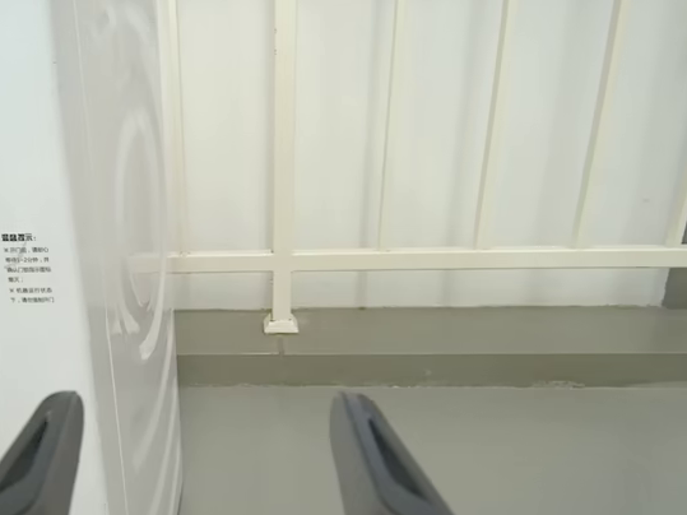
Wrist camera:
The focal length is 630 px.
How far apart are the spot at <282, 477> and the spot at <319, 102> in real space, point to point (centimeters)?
78.4 centimeters

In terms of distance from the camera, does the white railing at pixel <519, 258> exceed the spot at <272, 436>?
Yes

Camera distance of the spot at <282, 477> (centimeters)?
99.0 centimeters

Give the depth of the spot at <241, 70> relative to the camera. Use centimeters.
133.3 centimeters

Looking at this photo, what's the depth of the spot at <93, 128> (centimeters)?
42.1 centimeters

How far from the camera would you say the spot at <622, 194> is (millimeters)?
1563 millimeters

